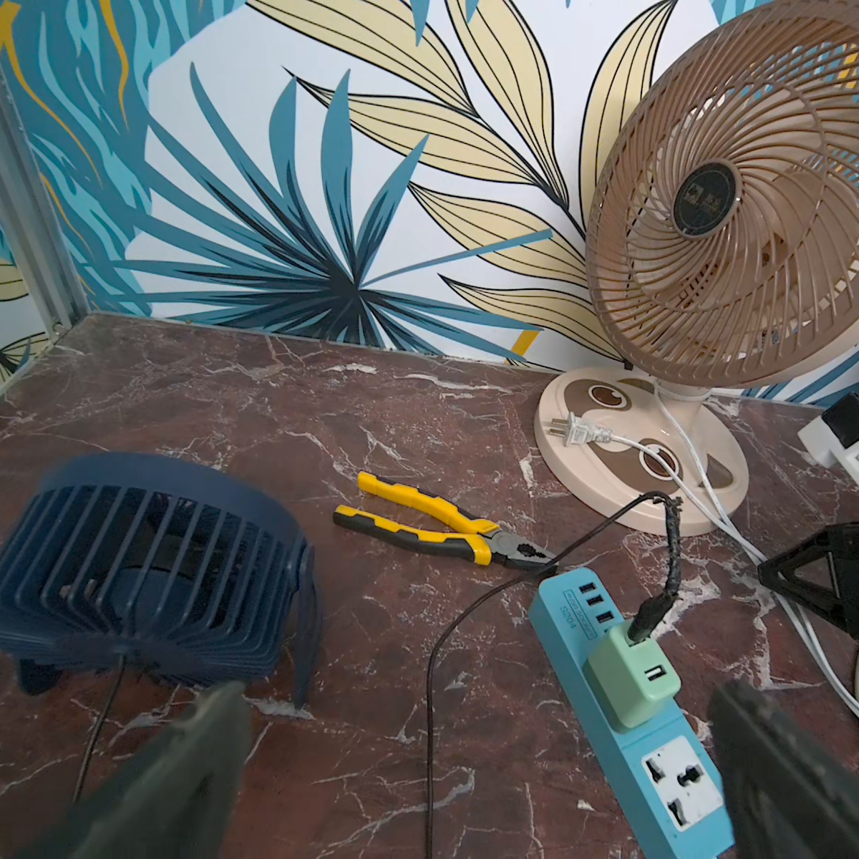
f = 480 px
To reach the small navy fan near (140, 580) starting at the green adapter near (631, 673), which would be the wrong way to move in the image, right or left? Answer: right
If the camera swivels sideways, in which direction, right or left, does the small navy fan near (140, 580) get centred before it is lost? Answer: left
